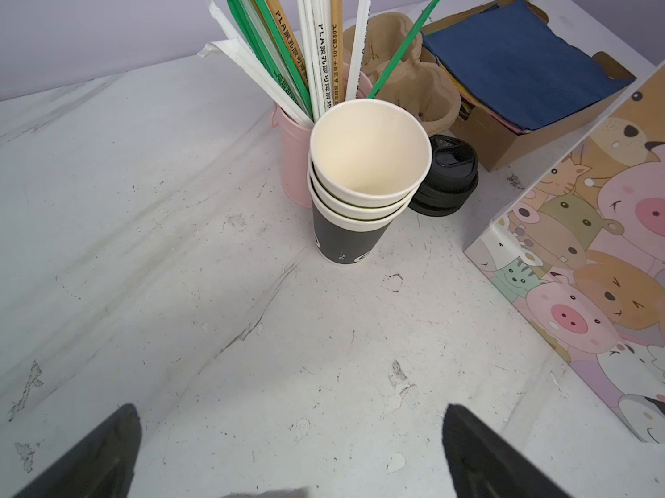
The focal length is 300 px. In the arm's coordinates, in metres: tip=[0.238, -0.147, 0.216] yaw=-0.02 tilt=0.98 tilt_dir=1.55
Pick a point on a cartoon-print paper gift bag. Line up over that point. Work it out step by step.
Cartoon-print paper gift bag: pixel (604, 254)
Going straight down, the gripper lands at: (296, 428)
Error right in the image ≈ 0.221 m
Error up in the image ≈ 0.100 m
Image right, in the arm's axes = (cos(yaw), sin(yaw)) = (cos(-0.02), sin(-0.02)) = (1.000, -0.020)
Image up, in the arm's axes = (-sin(yaw), cos(yaw)) = (0.020, 1.000)
Move = error right · image right + error up · image up = 0.221 · (1.000, -0.020) + 0.100 · (0.020, 1.000) = (0.223, 0.096) m
Target = tip + move = (0.238, -0.147) + (0.223, 0.096) = (0.461, -0.051) m
Distance to move = √(0.223² + 0.096²) = 0.243 m
Lined up before the move (within 0.02 m)? 0.243 ≥ 0.02, so no
